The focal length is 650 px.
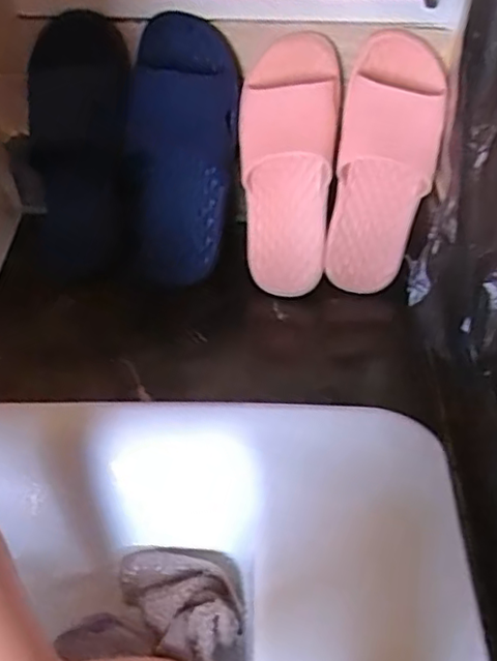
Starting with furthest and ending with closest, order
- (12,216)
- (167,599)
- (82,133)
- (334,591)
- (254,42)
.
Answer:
(12,216) > (82,133) > (254,42) > (167,599) > (334,591)

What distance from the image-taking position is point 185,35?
2.126ft

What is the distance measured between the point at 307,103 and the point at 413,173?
5.09 inches

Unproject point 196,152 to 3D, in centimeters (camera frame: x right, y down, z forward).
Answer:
(-5.6, -18.9, 69.6)

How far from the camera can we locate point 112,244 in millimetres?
806

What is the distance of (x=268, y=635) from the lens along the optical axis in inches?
15.60

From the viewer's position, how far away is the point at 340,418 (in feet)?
1.632

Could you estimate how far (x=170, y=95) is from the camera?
680 mm

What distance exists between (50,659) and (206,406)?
204mm

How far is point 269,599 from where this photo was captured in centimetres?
40.9

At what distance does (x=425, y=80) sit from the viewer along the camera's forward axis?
2.172 ft

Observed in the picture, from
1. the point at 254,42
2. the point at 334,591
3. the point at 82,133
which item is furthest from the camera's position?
the point at 82,133

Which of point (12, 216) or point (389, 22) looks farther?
point (12, 216)

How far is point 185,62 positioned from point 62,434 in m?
0.389

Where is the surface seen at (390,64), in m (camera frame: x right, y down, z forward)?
(0.142, -0.267, 0.666)

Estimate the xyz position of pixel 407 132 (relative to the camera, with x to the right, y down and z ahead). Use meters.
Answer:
(0.162, -0.202, 0.677)

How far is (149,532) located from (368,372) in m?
0.424

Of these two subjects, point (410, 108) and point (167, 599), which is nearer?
point (167, 599)

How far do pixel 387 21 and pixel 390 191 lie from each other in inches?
6.56

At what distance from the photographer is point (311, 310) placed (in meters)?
0.737

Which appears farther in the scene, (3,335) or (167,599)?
(3,335)

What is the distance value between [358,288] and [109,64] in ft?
1.162

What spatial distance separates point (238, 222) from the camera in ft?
2.629
